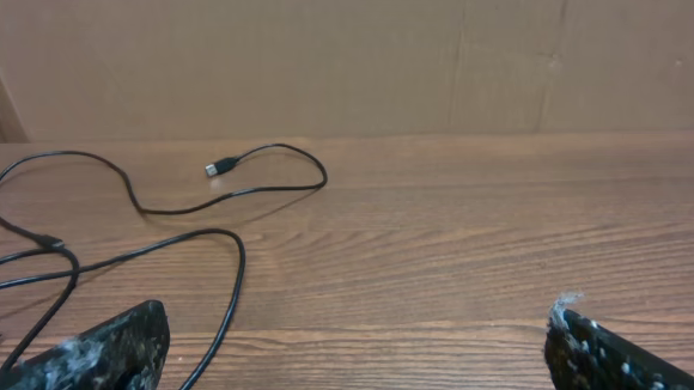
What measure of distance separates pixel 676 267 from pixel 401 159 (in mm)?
323

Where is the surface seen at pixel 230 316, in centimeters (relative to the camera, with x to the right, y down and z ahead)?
(-9.1, 9.5, 30.9)

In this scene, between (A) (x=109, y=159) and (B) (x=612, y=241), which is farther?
(A) (x=109, y=159)

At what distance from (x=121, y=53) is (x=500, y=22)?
0.538m

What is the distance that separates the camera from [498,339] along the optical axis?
285 mm

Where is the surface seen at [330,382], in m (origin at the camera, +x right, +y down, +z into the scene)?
(-0.011, 0.125, 0.262)

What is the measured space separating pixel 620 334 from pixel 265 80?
515 mm

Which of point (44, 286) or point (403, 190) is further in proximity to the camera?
point (403, 190)

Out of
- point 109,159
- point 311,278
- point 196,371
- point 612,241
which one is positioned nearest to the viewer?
point 196,371

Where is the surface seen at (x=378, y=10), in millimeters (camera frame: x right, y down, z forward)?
(44, -253, 525)

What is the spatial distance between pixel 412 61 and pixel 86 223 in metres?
0.458

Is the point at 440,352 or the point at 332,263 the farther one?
the point at 332,263

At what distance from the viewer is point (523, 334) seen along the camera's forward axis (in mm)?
288

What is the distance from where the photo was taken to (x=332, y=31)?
0.539 m

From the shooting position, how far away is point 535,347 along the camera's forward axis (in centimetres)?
27.7

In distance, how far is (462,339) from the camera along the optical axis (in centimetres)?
28.7

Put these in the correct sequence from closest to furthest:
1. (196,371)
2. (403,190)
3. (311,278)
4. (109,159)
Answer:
(196,371), (311,278), (403,190), (109,159)

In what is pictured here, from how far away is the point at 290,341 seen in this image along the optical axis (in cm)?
29.0

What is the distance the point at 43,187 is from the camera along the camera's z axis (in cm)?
50.0

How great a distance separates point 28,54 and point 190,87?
0.222 meters

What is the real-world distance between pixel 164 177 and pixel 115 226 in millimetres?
109

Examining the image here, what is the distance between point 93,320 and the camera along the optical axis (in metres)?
0.314

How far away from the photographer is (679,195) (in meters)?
0.445
